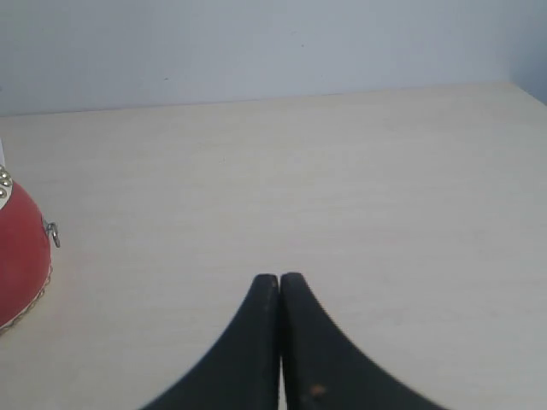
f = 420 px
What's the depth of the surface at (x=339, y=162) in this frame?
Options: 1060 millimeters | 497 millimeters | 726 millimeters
497 millimeters
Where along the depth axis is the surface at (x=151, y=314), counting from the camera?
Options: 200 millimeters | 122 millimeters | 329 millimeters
329 millimeters
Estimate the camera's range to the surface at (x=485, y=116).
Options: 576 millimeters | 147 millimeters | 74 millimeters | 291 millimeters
576 millimeters
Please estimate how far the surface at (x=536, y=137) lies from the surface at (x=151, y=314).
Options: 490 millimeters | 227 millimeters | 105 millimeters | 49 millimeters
490 millimeters
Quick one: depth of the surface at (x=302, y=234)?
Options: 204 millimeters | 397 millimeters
397 millimeters
